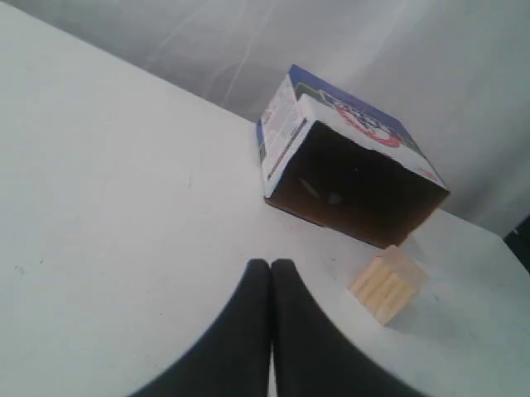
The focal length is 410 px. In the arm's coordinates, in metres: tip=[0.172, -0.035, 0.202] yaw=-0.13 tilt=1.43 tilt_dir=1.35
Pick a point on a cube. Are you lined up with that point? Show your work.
Cube: at (387, 287)
Going straight down, the gripper lands: below the image
Error right in the image ≈ 0.255 m
Error up in the image ≈ 0.256 m
Image right, in the arm's axes = (cos(yaw), sin(yaw)) = (cos(-0.13), sin(-0.13)) = (0.992, -0.130)
Image up, in the arm's axes = (-sin(yaw), cos(yaw)) = (0.130, 0.992)
Move = error right * image right + error up * image up = 0.255 * (0.992, -0.130) + 0.256 * (0.130, 0.992) = (0.286, 0.221) m
Target = tip + move = (0.172, -0.035) + (0.286, 0.221) = (0.458, 0.186) m
Distance to move = sqrt(0.286^2 + 0.221^2) = 0.361 m
Lined up (within 0.02 m)? 0.361 >= 0.02, so no
